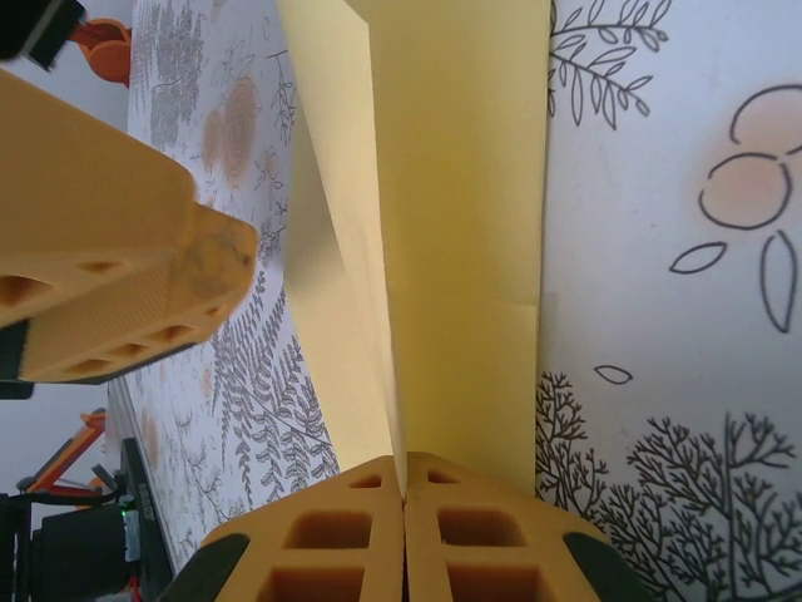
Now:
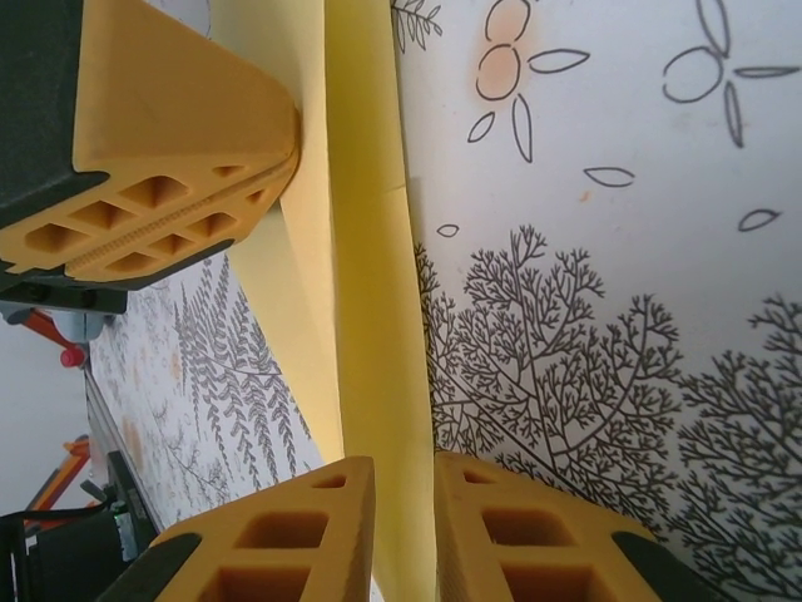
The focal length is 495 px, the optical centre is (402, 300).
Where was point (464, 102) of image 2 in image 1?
[673, 215]
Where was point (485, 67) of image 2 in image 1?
[721, 177]
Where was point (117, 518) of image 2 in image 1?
[124, 514]
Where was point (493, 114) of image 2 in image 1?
[724, 246]
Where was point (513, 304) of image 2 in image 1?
[713, 511]
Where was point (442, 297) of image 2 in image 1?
[589, 455]
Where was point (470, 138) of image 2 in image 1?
[675, 267]
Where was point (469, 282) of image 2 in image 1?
[638, 453]
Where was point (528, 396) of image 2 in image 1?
out of view
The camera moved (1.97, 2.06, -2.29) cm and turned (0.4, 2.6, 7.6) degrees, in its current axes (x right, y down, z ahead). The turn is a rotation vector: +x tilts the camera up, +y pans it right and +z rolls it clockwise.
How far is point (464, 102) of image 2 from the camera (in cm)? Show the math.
In image 1: (673, 215)
Lens distortion: small
With the camera's turn undone = (673, 215) rotated by (-0.4, -2.6, -7.6) degrees = (631, 188)
Parallax in x = 631 - 464 = 167 px
Pixels from centre = 631 - 402 = 229 px
Depth = (focal length * move right - pixels from centre * move ahead) / parallax = (495 * 1.97 - 229 * (-2.29)) / 167 = (975.15 - (-524.41)) / 167 = 1499.56 / 167 = 9.0 cm
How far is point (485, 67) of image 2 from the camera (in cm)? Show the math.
In image 1: (721, 177)
Lens distortion: small
With the camera's turn undone = (721, 177) rotated by (-0.4, -2.6, -7.6) degrees = (672, 145)
Parallax in x = 672 - 485 = 187 px
Pixels from centre = 672 - 402 = 270 px
Depth = (focal length * move right - pixels from centre * move ahead) / parallax = (495 * 1.97 - 270 * (-2.29)) / 187 = (975.15 - (-618.3)) / 187 = 1593.45 / 187 = 8.5 cm
